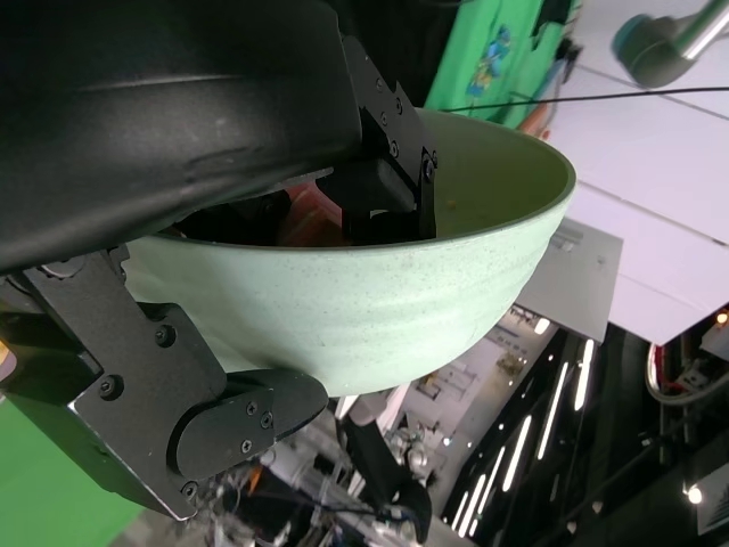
Tell me the distance from the viewpoint to the bowl at pixel (365, 296). Answer in a sentence. -> Its depth is about 10 centimetres.
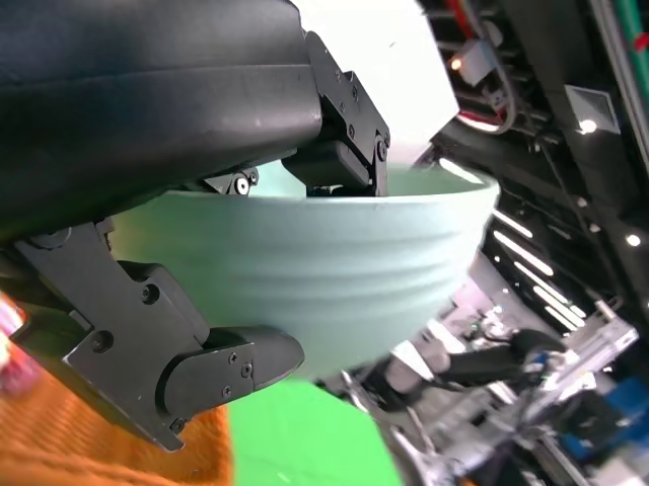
Tell me the distance from the viewpoint to the bowl at pixel (315, 294). Answer in a sentence. -> Its depth is about 14 centimetres.
